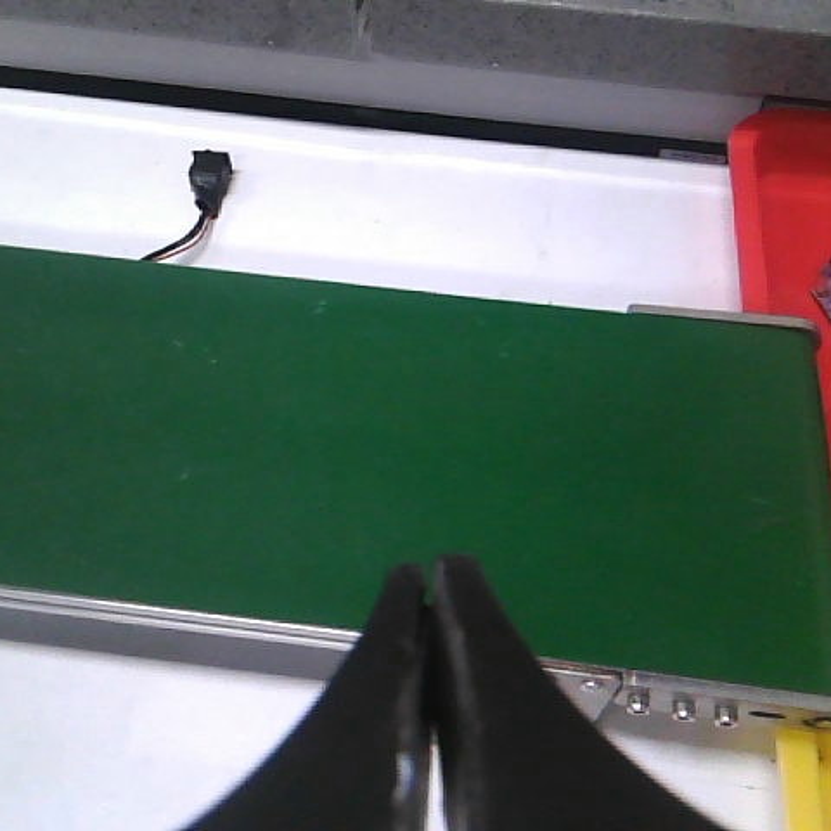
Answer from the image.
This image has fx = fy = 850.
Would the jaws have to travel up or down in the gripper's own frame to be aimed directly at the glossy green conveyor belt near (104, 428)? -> down
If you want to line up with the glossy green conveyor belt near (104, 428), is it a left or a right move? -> left
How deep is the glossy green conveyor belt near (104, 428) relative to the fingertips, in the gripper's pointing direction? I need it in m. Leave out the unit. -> 0.203
